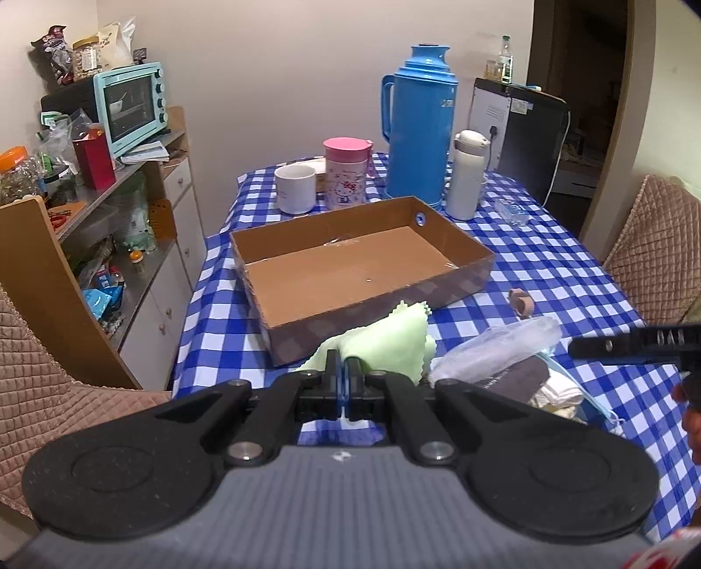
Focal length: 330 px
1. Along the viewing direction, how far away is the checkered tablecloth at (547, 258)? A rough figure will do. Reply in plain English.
The camera depth at the checkered tablecloth at (547, 258) is 56 cm.
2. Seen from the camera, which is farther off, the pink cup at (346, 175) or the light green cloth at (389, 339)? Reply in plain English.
Looking at the pink cup at (346, 175) and the light green cloth at (389, 339), the one further back is the pink cup.
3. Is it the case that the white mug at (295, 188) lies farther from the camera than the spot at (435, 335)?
yes
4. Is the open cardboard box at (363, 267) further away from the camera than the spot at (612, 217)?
no
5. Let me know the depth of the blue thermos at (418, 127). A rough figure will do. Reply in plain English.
Looking through the camera, the blue thermos at (418, 127) is about 55 cm away.
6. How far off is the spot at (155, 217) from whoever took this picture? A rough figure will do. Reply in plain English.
The distance between the lens and the spot at (155, 217) is 105 cm.
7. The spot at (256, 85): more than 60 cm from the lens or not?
yes
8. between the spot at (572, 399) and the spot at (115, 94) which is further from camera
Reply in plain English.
Out of the spot at (572, 399) and the spot at (115, 94), the one further from the camera is the spot at (115, 94).
